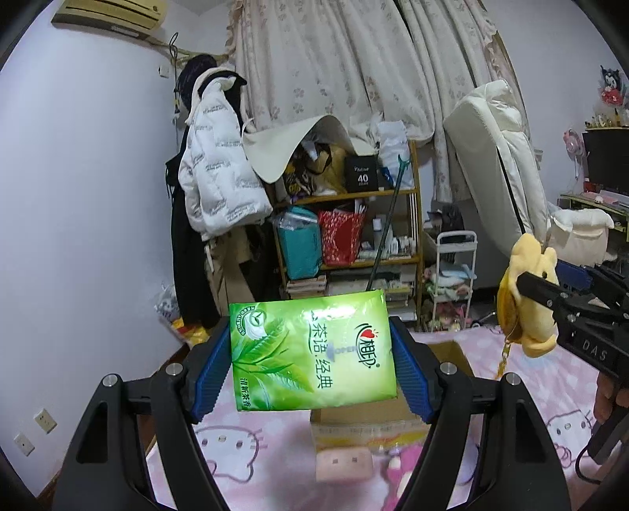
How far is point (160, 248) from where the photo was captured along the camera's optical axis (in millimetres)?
1084

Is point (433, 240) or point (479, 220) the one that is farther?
point (479, 220)

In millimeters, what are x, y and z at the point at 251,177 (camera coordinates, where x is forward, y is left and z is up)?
(859, 226, 293)

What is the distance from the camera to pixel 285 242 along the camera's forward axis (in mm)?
1093

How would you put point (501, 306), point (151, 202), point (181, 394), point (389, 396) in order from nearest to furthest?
point (181, 394), point (389, 396), point (501, 306), point (151, 202)

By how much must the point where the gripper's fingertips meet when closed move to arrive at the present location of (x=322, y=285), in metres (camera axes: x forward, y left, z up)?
(1.044, -0.055, -0.108)

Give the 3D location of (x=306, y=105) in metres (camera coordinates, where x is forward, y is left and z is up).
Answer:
(1.191, 0.027, 0.856)

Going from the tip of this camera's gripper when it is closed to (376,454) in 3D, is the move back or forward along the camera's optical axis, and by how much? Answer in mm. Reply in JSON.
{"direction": "forward", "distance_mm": 145}

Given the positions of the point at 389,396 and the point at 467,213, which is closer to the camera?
the point at 389,396

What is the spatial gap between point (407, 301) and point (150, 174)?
150.7 centimetres

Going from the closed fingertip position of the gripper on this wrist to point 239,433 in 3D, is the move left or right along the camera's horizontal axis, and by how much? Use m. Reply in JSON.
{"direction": "left", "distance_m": 0.130}

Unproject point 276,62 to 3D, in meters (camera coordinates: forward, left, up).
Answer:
(1.070, 0.199, 1.125)

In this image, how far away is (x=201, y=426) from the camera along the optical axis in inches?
14.03

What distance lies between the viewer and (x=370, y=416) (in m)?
0.346

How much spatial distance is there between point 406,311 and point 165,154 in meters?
1.587

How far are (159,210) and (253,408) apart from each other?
4.270 ft

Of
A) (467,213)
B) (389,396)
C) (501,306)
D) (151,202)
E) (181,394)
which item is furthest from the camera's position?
(467,213)

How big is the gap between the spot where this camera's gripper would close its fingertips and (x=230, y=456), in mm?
369

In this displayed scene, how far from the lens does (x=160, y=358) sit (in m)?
1.017

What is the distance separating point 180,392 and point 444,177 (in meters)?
1.317

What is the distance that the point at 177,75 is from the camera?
3.525 feet

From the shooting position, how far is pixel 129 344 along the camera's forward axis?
847 millimetres

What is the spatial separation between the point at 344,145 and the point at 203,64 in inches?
36.75

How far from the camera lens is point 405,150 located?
37.78 inches

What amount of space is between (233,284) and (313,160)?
0.690m

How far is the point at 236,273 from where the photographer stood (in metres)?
1.130
